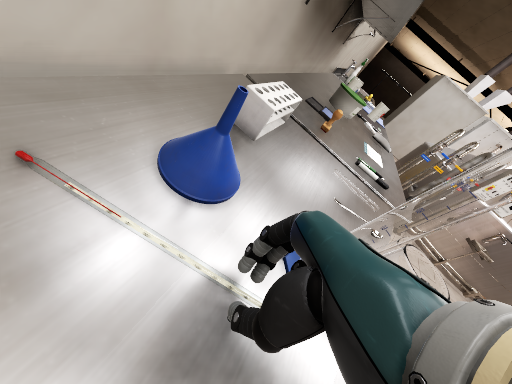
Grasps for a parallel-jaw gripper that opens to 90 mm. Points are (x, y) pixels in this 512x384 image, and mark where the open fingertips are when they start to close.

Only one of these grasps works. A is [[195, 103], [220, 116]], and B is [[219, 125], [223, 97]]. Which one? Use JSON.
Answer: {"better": "B", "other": "finger_hits_object"}

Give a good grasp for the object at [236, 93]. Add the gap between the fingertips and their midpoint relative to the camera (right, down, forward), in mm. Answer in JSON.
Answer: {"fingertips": [[217, 113], [240, 125]], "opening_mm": 26, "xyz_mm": [-28, -76, 204]}

